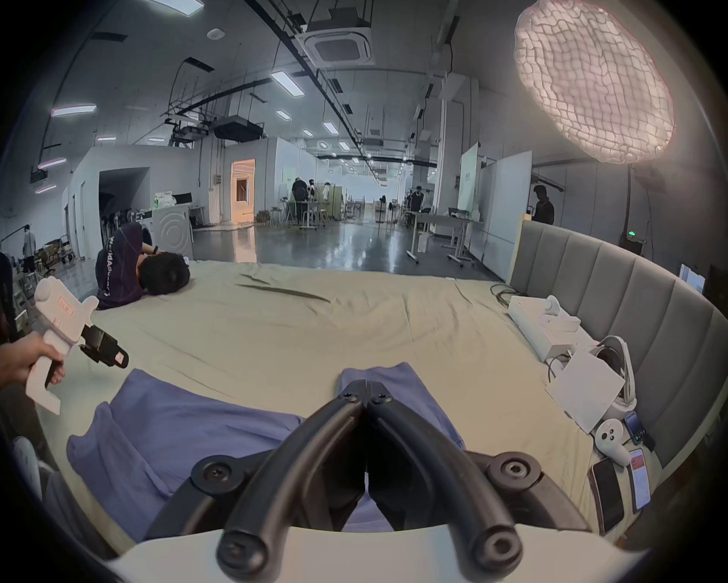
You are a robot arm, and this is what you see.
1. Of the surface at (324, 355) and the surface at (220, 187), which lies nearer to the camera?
surface at (324, 355)
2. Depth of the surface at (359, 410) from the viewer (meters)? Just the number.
0.08
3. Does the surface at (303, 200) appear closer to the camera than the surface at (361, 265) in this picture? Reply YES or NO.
NO.
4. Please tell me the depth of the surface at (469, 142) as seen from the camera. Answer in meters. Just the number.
4.51
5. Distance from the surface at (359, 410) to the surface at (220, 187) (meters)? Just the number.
8.53
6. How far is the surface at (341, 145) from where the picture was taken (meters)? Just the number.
6.22
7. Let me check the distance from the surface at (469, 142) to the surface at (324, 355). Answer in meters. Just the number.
6.55
